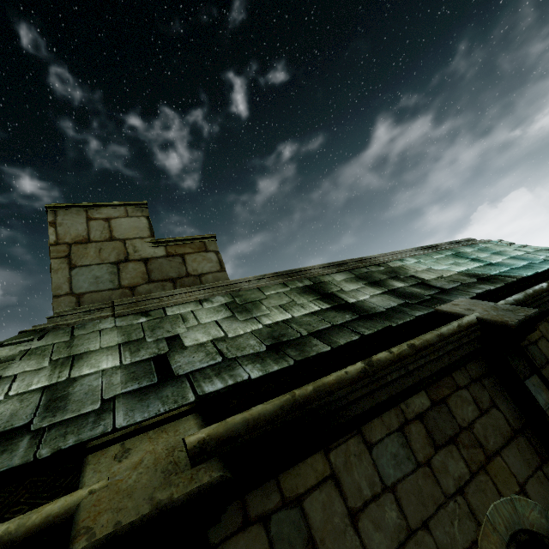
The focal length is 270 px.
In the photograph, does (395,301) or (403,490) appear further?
(395,301)

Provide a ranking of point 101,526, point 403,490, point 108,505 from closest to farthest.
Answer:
point 101,526
point 108,505
point 403,490

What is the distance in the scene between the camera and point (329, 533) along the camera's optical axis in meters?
1.78

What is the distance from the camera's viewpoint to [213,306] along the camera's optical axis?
348 cm

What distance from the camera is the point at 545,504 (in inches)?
95.4

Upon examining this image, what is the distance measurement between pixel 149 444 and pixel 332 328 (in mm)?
2009

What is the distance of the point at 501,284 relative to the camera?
4309mm

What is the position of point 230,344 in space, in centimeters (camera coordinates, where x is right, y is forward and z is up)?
(-44, 275, -70)

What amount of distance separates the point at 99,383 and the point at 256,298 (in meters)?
1.99

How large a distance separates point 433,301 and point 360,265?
1536 mm

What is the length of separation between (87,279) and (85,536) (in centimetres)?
308

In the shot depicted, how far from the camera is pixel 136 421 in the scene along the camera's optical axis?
6.01ft

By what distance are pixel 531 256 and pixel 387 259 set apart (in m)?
3.49

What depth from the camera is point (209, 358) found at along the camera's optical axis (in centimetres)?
251

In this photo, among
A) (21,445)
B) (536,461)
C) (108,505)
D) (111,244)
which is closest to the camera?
(108,505)

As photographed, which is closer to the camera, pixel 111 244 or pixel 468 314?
pixel 468 314

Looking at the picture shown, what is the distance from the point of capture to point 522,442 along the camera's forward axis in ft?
8.86

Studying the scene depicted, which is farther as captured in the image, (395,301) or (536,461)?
(395,301)

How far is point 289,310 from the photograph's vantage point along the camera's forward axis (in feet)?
11.5

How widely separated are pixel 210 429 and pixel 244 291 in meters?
2.33

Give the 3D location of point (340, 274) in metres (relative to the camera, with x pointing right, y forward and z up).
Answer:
(1.10, 4.61, -0.01)

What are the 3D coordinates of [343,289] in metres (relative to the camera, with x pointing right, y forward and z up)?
(1.04, 4.15, -0.23)

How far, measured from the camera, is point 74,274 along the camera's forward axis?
3568 mm
